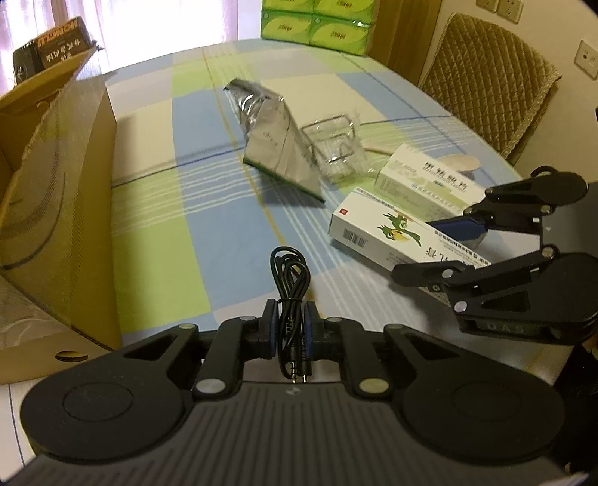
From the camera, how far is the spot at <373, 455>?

3.8 centimeters

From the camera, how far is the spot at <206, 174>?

27.2 centimeters

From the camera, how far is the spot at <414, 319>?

19.2 centimeters

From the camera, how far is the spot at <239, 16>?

106.5 centimeters

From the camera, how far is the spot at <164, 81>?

40.9 centimeters

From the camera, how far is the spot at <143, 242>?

21.9 centimeters

